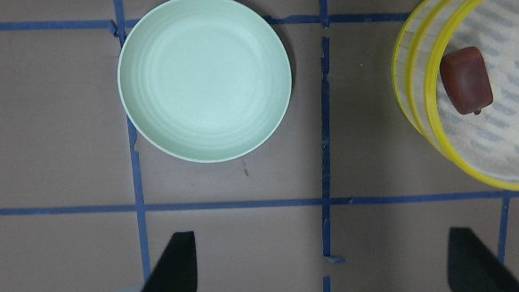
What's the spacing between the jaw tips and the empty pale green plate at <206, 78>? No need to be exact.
It's 36 centimetres.
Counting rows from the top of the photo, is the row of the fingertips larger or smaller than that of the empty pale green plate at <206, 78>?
The row number is larger for the fingertips.
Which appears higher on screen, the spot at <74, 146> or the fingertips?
In the frame, the spot at <74, 146> appears higher than the fingertips.
